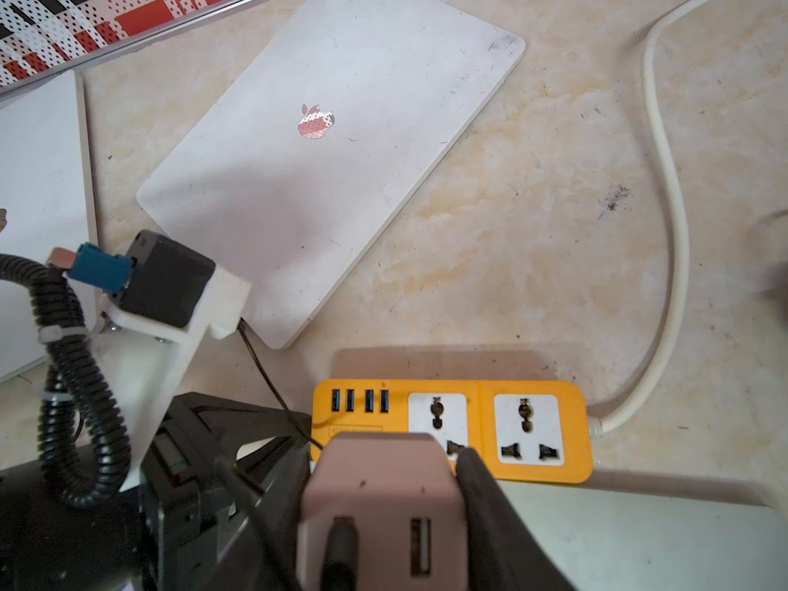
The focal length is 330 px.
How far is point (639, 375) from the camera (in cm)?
20.7
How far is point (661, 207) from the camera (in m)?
0.229
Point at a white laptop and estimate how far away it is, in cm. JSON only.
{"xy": [285, 181], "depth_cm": 28.1}
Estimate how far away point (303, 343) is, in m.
0.256
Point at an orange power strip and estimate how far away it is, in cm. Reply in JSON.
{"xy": [522, 422], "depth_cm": 18.6}
